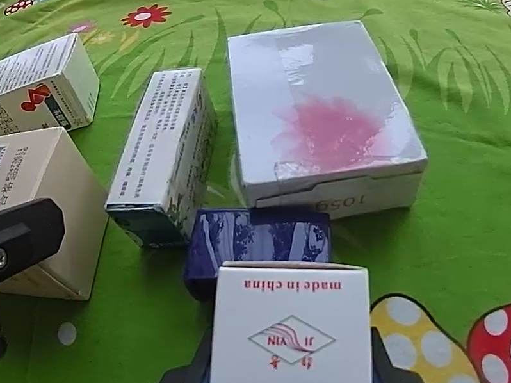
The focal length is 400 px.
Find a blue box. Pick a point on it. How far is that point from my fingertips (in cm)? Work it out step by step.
Where the fingertips would meet: pixel (297, 341), depth ≈ 12.9 cm
Blue box: pixel (259, 238), depth ≈ 13.2 cm
Forward = object depth − fingertip depth = 13.2 − 12.9 = 0.3 cm
Right of the fingertips ≈ -1.3 cm
Down from the fingertips ≈ -3.4 cm
Distance = √(forward² + right² + down²) = √(0.3² + (-1.3)² + (-3.4)²) = 3.7 cm
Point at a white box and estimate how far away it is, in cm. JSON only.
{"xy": [291, 341], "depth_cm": 9.5}
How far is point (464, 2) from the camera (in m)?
0.245
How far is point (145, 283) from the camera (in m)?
0.150
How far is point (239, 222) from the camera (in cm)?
13.5
